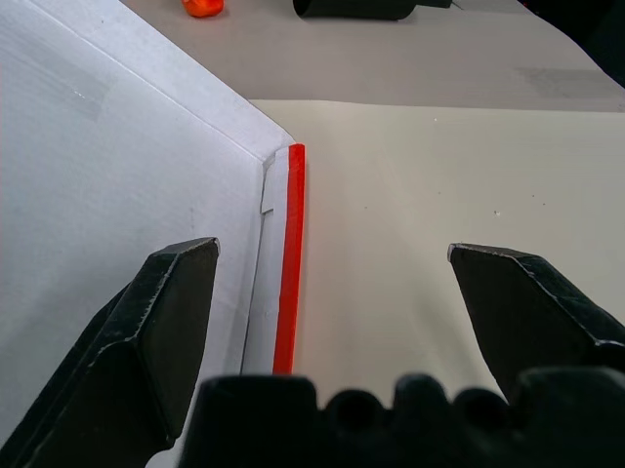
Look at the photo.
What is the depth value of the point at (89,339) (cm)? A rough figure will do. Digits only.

6

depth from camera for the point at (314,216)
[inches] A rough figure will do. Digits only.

7

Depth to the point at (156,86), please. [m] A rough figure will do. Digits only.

0.17

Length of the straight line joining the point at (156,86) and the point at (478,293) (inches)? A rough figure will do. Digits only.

6

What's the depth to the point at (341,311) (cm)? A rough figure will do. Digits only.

15

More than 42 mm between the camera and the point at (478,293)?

Yes

